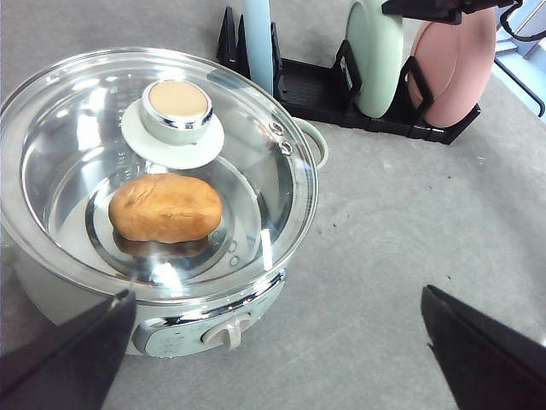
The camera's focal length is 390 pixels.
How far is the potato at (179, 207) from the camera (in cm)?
32.0
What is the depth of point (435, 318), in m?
0.10
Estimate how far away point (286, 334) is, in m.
0.40
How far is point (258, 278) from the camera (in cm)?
27.9
